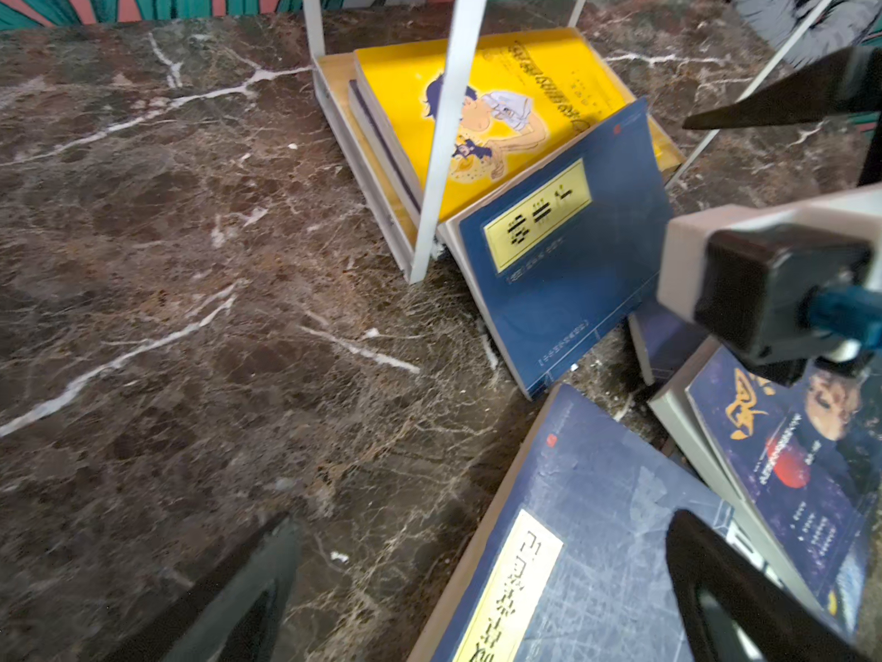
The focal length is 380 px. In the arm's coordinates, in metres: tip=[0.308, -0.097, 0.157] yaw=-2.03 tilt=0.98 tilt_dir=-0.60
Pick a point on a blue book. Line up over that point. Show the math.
Blue book: at (555, 247)
Going straight down, the gripper lands at: (424, 535)
Gap right in the picture ≈ 0.074 m
Gap up in the picture ≈ 0.162 m
Picture right, in the arm's axes = (cos(yaw), sin(yaw)) = (cos(-2.03), sin(-2.03)) = (-0.443, -0.896)
Picture up, in the arm's axes = (-sin(yaw), cos(yaw)) = (0.896, -0.443)
Move = gap right * picture right + gap up * picture up = 0.074 * (-0.443, -0.896) + 0.162 * (0.896, -0.443) = (0.112, -0.138) m
Target = tip + move = (0.308, -0.097) + (0.112, -0.138) = (0.420, -0.235) m
Length of the move = sqrt(0.112^2 + (-0.138)^2) = 0.178 m
Lined up before moving (within 0.02 m)? 0.178 >= 0.02, so no
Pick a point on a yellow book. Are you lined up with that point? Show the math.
Yellow book: at (544, 88)
Going straight down, the gripper lands at: (424, 535)
Gap right in the picture ≈ 0.073 m
Gap up in the picture ≈ 0.301 m
Picture right, in the arm's axes = (cos(yaw), sin(yaw)) = (cos(-2.03), sin(-2.03)) = (-0.443, -0.896)
Picture up, in the arm's axes = (-sin(yaw), cos(yaw)) = (0.896, -0.443)
Move = gap right * picture right + gap up * picture up = 0.073 * (-0.443, -0.896) + 0.301 * (0.896, -0.443) = (0.237, -0.199) m
Target = tip + move = (0.308, -0.097) + (0.237, -0.199) = (0.545, -0.296) m
Length of the move = sqrt(0.237^2 + (-0.199)^2) = 0.309 m
Lined up (within 0.02 m)? 0.309 >= 0.02, so no
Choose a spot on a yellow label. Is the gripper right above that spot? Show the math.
Yellow label: at (559, 200)
Going straight down, the gripper lands at: (424, 535)
Gap right in the picture ≈ 0.072 m
Gap up in the picture ≈ 0.184 m
Picture right, in the arm's axes = (cos(yaw), sin(yaw)) = (cos(-2.03), sin(-2.03)) = (-0.443, -0.896)
Picture up, in the arm's axes = (-sin(yaw), cos(yaw)) = (0.896, -0.443)
Move = gap right * picture right + gap up * picture up = 0.072 * (-0.443, -0.896) + 0.184 * (0.896, -0.443) = (0.133, -0.146) m
Target = tip + move = (0.308, -0.097) + (0.133, -0.146) = (0.441, -0.243) m
Length of the move = sqrt(0.133^2 + (-0.146)^2) = 0.197 m
Lined up (within 0.02 m)? 0.197 >= 0.02, so no
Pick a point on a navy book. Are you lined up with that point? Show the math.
Navy book: at (808, 442)
Going straight down, the gripper lands at: (424, 535)
Gap right in the picture ≈ 0.261 m
Gap up in the picture ≈ 0.051 m
Picture right, in the arm's axes = (cos(yaw), sin(yaw)) = (cos(-2.03), sin(-2.03)) = (-0.443, -0.896)
Picture up, in the arm's axes = (-sin(yaw), cos(yaw)) = (0.896, -0.443)
Move = gap right * picture right + gap up * picture up = 0.261 * (-0.443, -0.896) + 0.051 * (0.896, -0.443) = (-0.070, -0.256) m
Target = tip + move = (0.308, -0.097) + (-0.070, -0.256) = (0.238, -0.353) m
Length of the move = sqrt((-0.070)^2 + (-0.256)^2) = 0.265 m
Lined up (within 0.02 m)? 0.265 >= 0.02, so no
